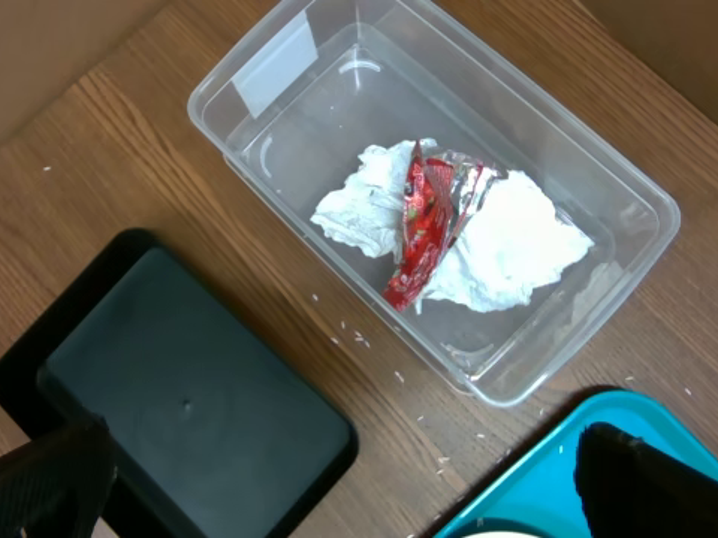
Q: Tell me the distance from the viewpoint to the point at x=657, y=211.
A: 325 mm.
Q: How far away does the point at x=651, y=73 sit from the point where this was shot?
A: 455 mm.
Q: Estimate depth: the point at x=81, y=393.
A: 423 mm.
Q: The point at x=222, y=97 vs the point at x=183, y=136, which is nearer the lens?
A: The point at x=222, y=97.
